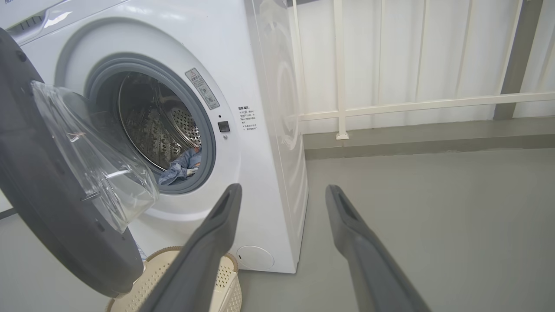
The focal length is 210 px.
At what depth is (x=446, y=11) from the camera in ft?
3.228

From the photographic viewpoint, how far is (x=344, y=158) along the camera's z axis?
4.128 ft

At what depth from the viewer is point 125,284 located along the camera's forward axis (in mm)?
293

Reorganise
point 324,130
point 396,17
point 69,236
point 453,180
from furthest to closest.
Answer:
1. point 324,130
2. point 396,17
3. point 453,180
4. point 69,236

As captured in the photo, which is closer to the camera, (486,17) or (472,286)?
(472,286)

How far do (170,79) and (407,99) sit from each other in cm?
127.7

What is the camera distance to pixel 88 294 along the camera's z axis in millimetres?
696

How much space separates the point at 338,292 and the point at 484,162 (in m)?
0.993

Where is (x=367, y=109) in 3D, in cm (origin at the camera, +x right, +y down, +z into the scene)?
(54.0, -36.9, 122.9)

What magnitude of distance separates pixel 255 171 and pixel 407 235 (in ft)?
1.882

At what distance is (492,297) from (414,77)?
109.8 cm

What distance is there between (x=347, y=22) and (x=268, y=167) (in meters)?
1.096

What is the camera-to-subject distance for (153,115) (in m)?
0.781

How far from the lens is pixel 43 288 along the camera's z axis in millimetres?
741

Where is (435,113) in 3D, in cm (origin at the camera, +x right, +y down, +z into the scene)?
(97.7, -36.3, 126.0)

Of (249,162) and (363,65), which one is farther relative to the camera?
(363,65)

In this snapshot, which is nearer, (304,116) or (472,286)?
(472,286)

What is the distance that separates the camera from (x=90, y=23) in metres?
0.389

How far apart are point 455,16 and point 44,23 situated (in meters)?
1.555

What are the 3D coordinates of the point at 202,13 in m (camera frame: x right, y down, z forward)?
(-0.117, -0.257, 0.336)

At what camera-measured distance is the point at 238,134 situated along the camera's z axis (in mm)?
432

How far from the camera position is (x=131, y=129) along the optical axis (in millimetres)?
630

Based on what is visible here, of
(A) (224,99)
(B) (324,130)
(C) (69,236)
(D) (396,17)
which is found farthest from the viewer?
(B) (324,130)
